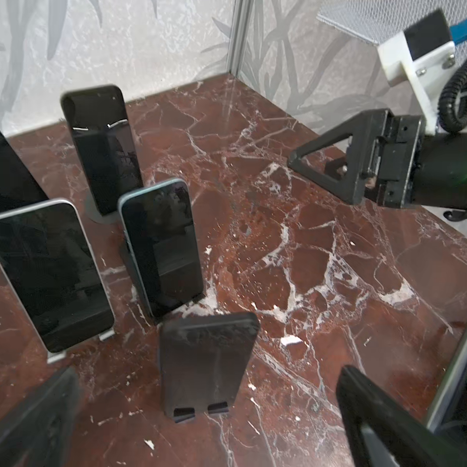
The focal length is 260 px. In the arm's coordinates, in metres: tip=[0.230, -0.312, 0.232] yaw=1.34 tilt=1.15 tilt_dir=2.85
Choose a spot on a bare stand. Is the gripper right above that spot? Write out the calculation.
Bare stand: at (205, 347)
Going straight down, the gripper lands at: (177, 432)
Error right in the picture: about 0.011 m
Error up in the picture: about 0.040 m
Picture right, in the arm's axes = (cos(yaw), sin(yaw)) = (cos(1.34), sin(1.34)) = (0.229, 0.973)
Picture up, in the arm's axes = (-sin(yaw), cos(yaw)) = (-0.973, 0.229)
Move = error right * picture right + error up * picture up = 0.011 * (0.229, 0.973) + 0.040 * (-0.973, 0.229) = (-0.036, 0.020) m
Goal = tip + move = (0.230, -0.312) + (-0.036, 0.020) = (0.194, -0.292) m
Distance to move = sqrt((-0.036)^2 + 0.020^2) = 0.041 m
Lined up (within 0.02 m)? 0.041 >= 0.02, so no
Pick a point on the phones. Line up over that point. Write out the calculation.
Phones: at (48, 274)
Going straight down, the gripper lands at: (177, 432)
Error right in the picture: about -0.132 m
Error up in the picture: about 0.107 m
Picture right, in the arm's axes = (cos(yaw), sin(yaw)) = (cos(1.34), sin(1.34)) = (0.229, 0.973)
Picture up, in the arm's axes = (-sin(yaw), cos(yaw)) = (-0.973, 0.229)
Move = error right * picture right + error up * picture up = -0.132 * (0.229, 0.973) + 0.107 * (-0.973, 0.229) = (-0.134, -0.104) m
Goal = tip + move = (0.230, -0.312) + (-0.134, -0.104) = (0.096, -0.416) m
Distance to move = sqrt((-0.134)^2 + (-0.104)^2) = 0.170 m
Lined up before the move (within 0.02 m)? 0.170 >= 0.02, so no
